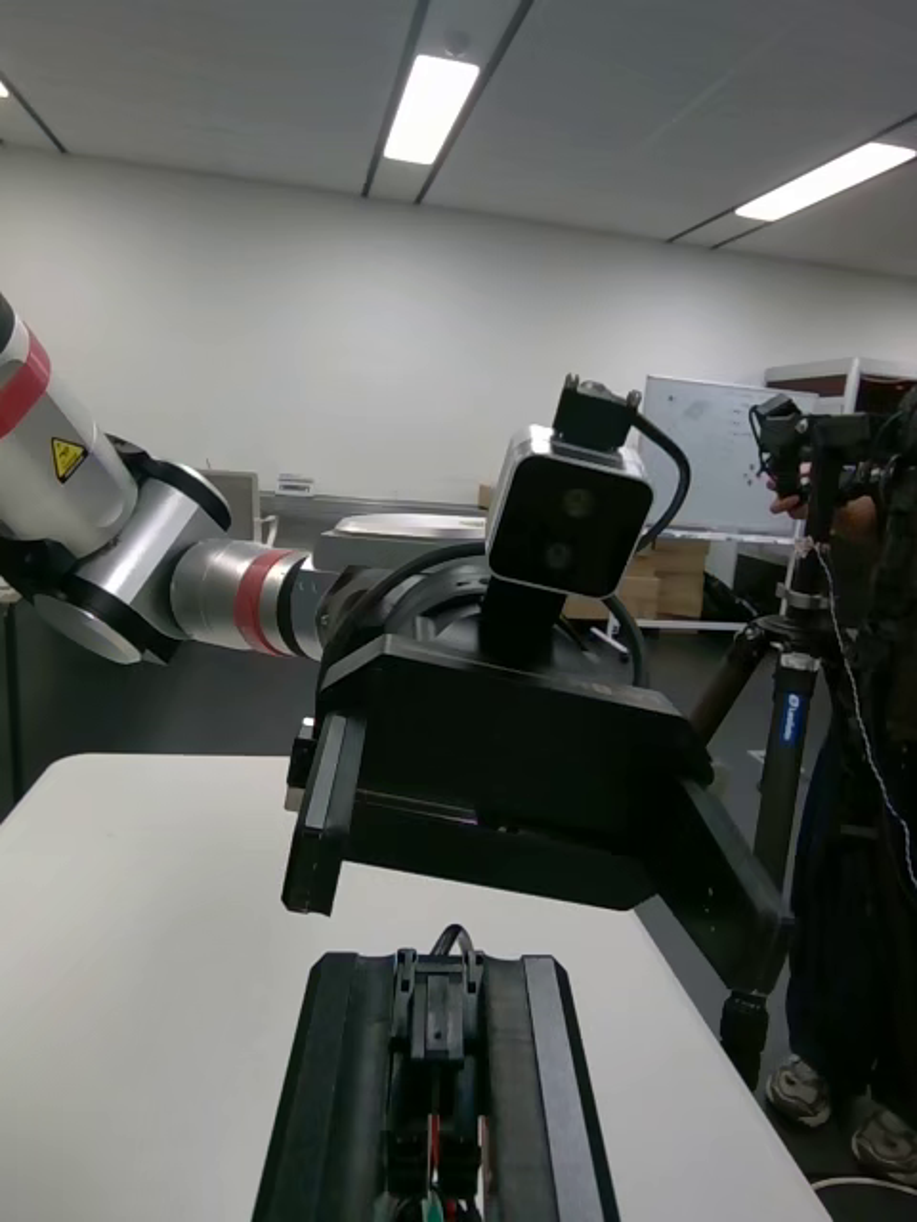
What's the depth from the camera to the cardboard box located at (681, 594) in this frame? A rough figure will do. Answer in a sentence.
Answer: Along the camera's viewing axis, the cardboard box located at (681, 594) is 504 cm out.
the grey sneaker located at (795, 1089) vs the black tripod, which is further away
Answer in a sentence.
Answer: Of the grey sneaker located at (795, 1089) and the black tripod, the one farther from the camera is the grey sneaker.
